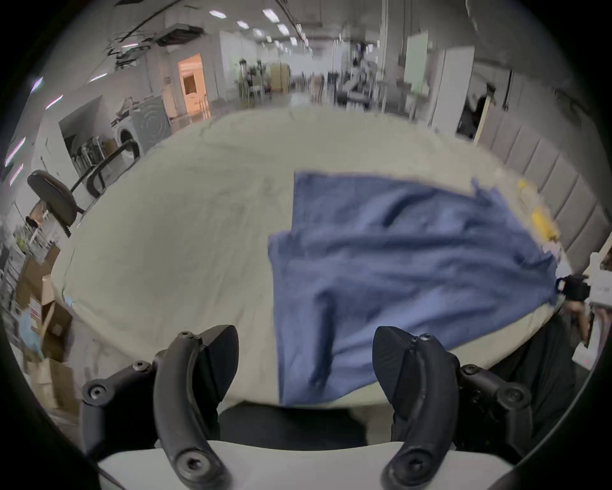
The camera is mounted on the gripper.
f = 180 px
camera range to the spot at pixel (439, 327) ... 0.140 m
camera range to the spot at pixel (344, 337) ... 0.145 m
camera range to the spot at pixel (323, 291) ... 0.167 m
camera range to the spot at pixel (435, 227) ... 0.219 m
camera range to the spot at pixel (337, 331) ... 0.149 m
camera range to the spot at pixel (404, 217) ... 0.232 m
